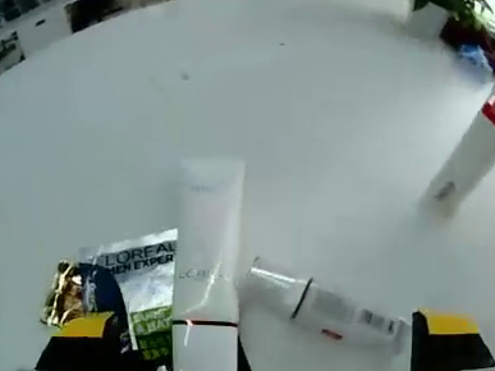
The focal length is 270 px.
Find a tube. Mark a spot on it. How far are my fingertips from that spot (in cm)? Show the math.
Where the fingertips would meet: at (253, 305), depth ≈ 12.4 cm
Tube: at (204, 302), depth ≈ 15.6 cm
Ahead = object depth − fingertip depth = 15.6 − 12.4 = 3.2 cm
Right of the fingertips ≈ -3.1 cm
Down from the fingertips ≈ 1.1 cm
Straight-line distance = √(ahead² + right² + down²) = √(3.2² + (-3.1)² + 1.1²) = 4.6 cm
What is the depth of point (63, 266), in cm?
18.9
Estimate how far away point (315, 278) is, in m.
0.202
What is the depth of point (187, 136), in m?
0.285
